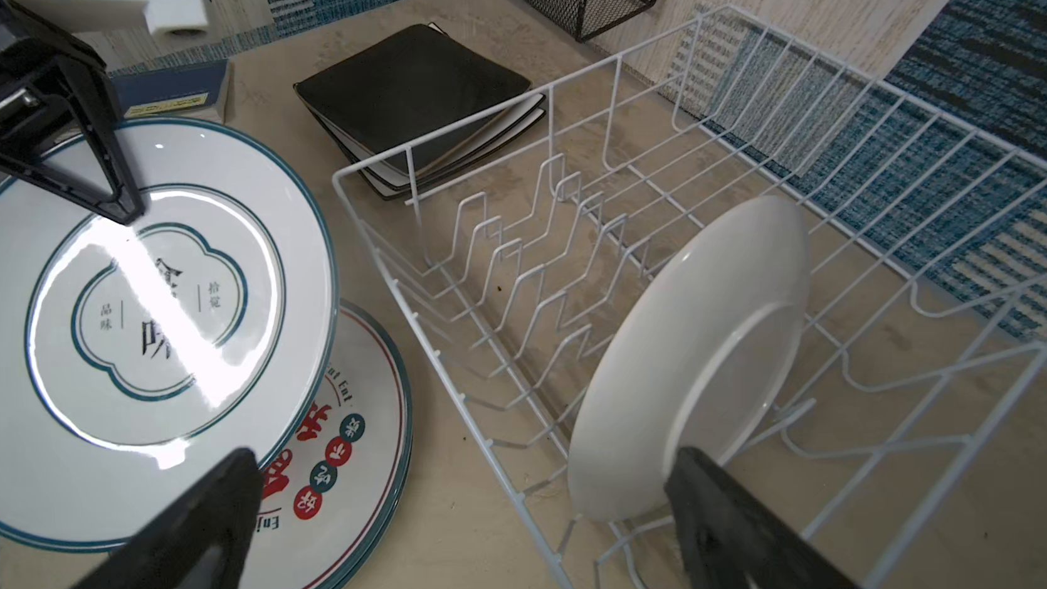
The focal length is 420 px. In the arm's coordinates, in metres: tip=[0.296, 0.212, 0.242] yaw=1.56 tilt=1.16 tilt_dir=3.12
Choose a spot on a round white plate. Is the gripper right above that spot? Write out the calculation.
Round white plate: pixel (115, 352)
Spot straight below the gripper: (457, 565)
Gap right in the image ≈ -0.179 m
Gap up in the image ≈ 0.078 m
Image right, in the arm's axes = (cos(yaw), sin(yaw)) = (cos(1.56), sin(1.56)) = (0.011, 1.000)
Image up, in the arm's axes = (-sin(yaw), cos(yaw)) = (-1.000, 0.011)
Move = gap right × image right + gap up × image up = -0.179 × (0.011, 1.000) + 0.078 × (-1.000, 0.011) = (-0.080, -0.178) m
Target = tip + move = (0.296, 0.212) + (-0.080, -0.178) = (0.216, 0.034) m
Distance to move = √((-0.080)² + (-0.178)²) = 0.195 m
Lined up (within 0.02 m)? 0.195 ≥ 0.02, so no
